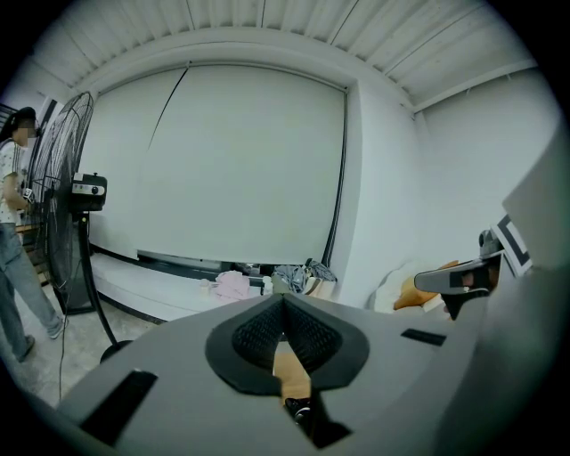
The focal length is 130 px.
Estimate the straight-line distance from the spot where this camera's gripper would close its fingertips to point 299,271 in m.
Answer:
0.789

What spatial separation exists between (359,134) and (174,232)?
1511 millimetres

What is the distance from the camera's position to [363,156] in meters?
0.793

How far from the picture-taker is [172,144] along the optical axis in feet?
2.286

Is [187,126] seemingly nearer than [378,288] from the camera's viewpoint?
Yes

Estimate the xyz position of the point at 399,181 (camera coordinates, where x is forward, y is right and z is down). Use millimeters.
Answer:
(879, 969, -416)

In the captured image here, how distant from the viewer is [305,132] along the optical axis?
2.908 ft

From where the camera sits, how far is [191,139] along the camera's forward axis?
0.725 metres

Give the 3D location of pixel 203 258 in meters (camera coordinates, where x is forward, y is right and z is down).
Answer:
(0.854, -0.559, 0.195)

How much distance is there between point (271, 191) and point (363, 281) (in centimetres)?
96.9

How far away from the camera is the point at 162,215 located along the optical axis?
0.749 meters

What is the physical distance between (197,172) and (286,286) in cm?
98.5

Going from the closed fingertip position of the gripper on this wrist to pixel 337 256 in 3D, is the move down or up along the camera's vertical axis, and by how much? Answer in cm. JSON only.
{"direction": "down", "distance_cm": 14.1}

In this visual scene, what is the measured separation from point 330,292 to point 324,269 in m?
0.169

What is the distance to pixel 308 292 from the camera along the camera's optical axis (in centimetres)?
82.5

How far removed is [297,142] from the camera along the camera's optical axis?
888 millimetres

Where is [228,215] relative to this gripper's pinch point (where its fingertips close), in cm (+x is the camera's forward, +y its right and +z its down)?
(74.7, -37.4, -16.0)

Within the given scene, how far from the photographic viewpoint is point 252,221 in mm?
899

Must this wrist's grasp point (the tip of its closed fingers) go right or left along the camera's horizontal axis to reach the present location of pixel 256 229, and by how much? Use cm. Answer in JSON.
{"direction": "left", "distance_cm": 19.5}

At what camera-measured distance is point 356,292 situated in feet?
2.977

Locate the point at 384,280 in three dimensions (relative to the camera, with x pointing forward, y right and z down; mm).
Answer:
(957, 865, 422)

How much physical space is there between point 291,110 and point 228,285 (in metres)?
1.398

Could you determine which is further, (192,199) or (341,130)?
(341,130)

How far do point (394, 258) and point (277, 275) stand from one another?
0.997 meters

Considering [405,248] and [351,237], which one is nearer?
[351,237]
